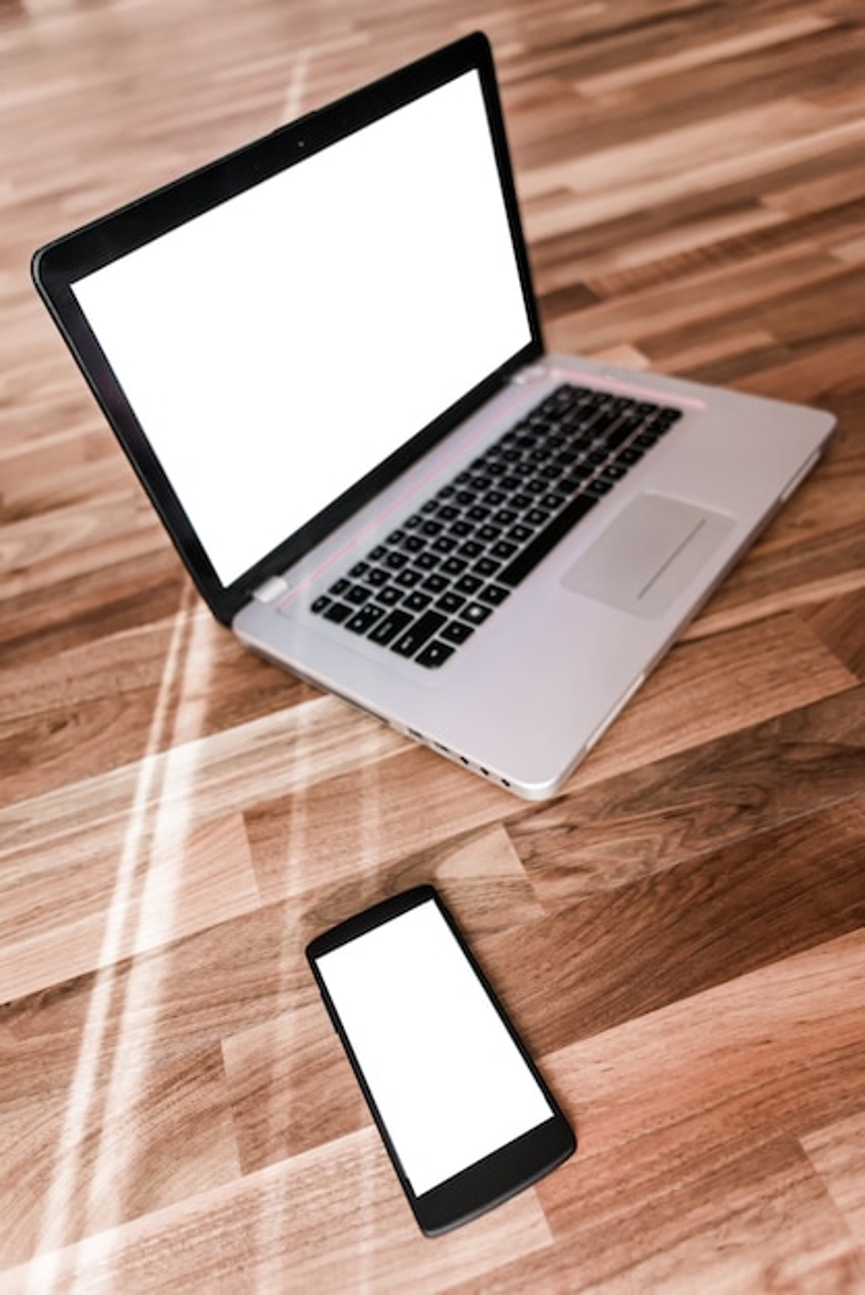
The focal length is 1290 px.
[request] Distance from the black key located at (545, 540) to the laptop keyboard located at (491, 522)? Use inches.
[reply] 1.5 inches.
[request] How wide does the hand have to open to take the smartphone? Use inches.
[reply] 2.7 inches.
[request] Who's farther from the camera here, the black key located at (545, 540) or the smartphone?
[reply] The black key.
[request] what is distance of the laptop keyboard to the camera
Use inches.
[reply] 29.4 inches.
